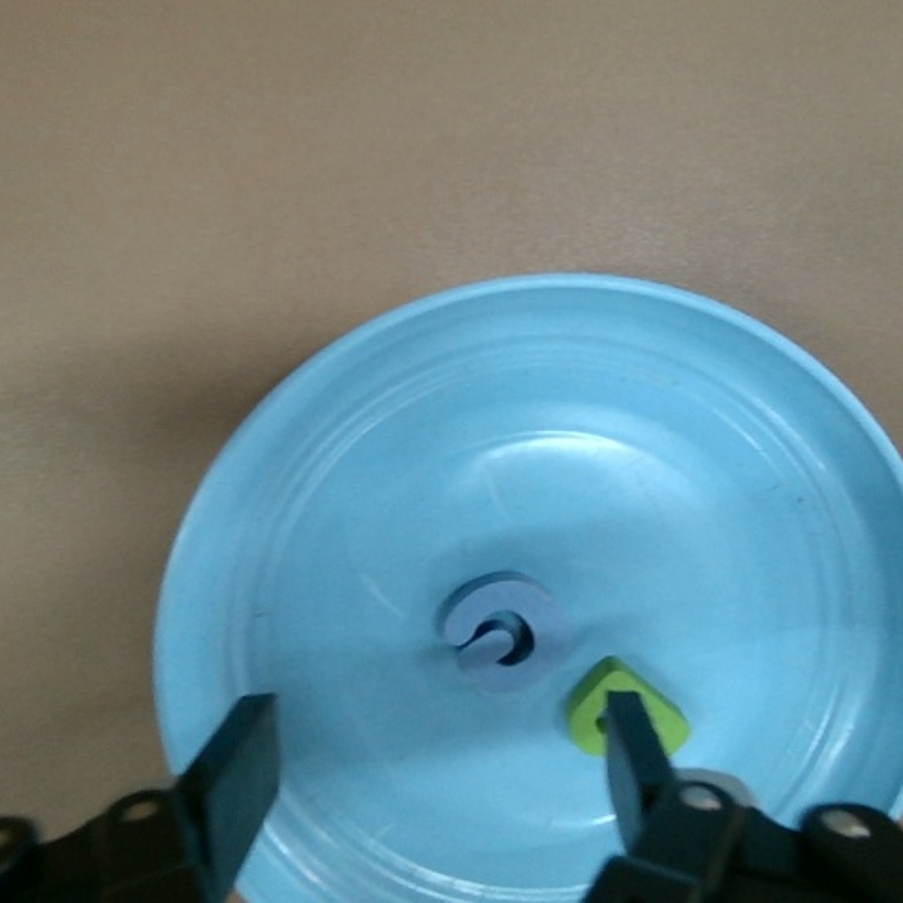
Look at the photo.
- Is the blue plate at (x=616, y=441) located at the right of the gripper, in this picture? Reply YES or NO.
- YES
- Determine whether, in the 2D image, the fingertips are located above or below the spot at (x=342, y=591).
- below
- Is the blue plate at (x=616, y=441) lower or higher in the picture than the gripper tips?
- higher
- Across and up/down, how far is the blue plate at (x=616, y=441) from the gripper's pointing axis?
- right by 44 mm, then up by 60 mm
